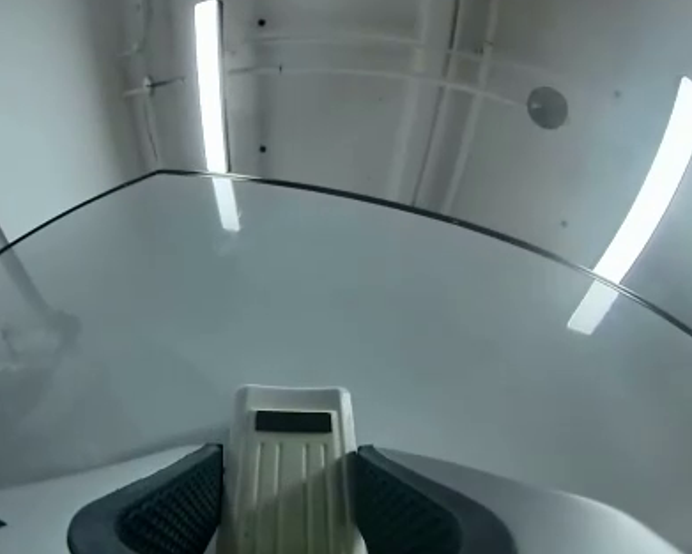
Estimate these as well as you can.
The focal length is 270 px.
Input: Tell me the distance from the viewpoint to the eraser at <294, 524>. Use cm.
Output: I'd say 6.9 centimetres.
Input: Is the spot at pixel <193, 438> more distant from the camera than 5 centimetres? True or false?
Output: true
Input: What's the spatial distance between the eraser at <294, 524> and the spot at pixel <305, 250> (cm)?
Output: Somewhere around 24.7 centimetres.
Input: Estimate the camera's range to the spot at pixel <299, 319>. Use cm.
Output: That's 20.0 centimetres.
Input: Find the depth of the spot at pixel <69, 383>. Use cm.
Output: Around 11.1 centimetres.
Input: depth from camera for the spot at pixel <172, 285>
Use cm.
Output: Its depth is about 20.7 centimetres.
